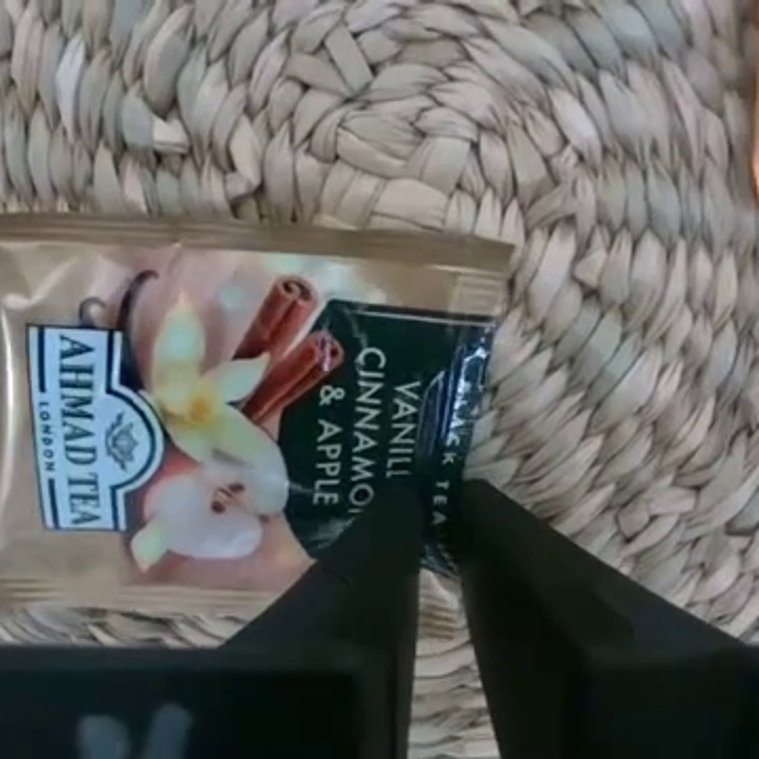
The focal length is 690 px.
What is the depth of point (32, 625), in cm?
11.6
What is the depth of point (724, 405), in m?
0.102
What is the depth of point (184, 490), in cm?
10.0
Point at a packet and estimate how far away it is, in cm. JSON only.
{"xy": [239, 365], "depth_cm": 9.4}
